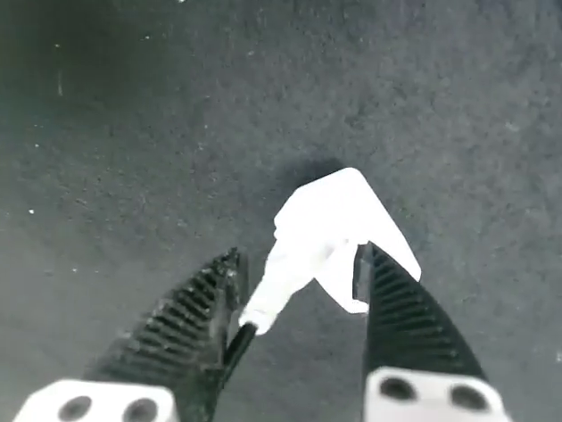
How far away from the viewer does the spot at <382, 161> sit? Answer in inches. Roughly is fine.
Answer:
I'd estimate 6 in.
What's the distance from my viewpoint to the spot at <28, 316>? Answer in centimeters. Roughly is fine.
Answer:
The depth is 22 cm.
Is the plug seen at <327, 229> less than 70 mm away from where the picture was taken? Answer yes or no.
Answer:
No
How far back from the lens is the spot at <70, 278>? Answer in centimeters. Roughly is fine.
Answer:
Depth: 20 cm.
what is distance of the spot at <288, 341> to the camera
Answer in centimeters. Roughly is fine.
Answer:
Maybe 19 cm.
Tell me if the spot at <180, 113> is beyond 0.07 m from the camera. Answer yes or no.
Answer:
Yes
